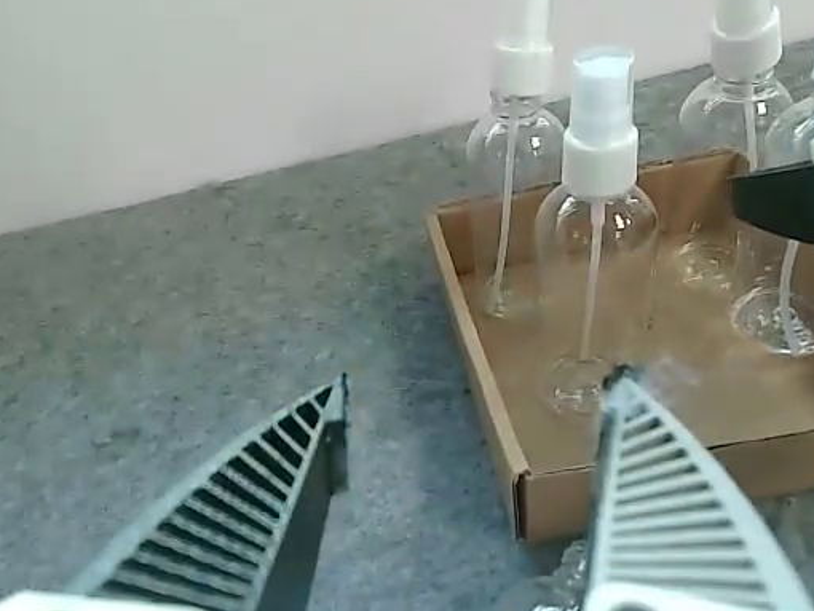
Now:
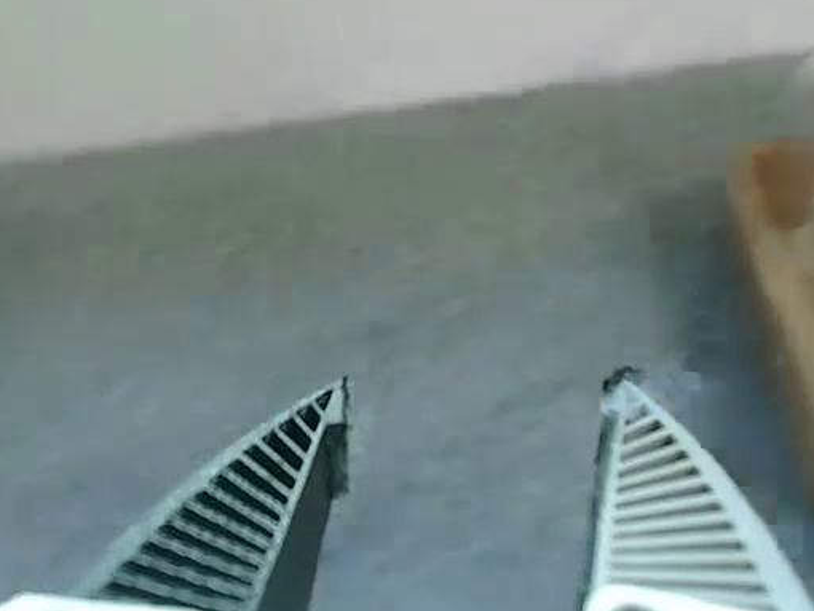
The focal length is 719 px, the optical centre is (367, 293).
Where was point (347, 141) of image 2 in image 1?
[102, 232]
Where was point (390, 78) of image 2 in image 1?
[138, 167]
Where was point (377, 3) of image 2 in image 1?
[111, 97]
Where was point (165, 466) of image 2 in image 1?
out of view
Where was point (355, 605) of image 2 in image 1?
out of view
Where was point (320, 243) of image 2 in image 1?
[76, 340]
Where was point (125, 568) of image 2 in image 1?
on the gripper
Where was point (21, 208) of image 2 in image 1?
out of view
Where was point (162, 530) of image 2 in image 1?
on the gripper
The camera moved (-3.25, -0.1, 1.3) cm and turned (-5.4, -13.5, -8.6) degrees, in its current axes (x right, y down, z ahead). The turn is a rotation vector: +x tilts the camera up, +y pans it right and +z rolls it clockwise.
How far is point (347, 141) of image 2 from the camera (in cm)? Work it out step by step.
In image 1: (102, 232)
Lens distortion: small
Corrected for the turn = (102, 232) rotated by (5.4, 13.5, 8.6) degrees = (296, 143)
Parallax in x = 296 - 347 = -51 px
Pixels from centre = 296 - 367 = -71 px
Depth = (focal length * move right - pixels from centre * move ahead) / parallax = (719 * (-3.25) - (-71) * 1.3) / (-51) = (-2336.75 - (-92.3)) / (-51) = -2244.45 / (-51) = 44.0 cm
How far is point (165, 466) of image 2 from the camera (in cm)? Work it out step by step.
In image 1: out of view, so can't triangulate
Depth: about 29.7 cm
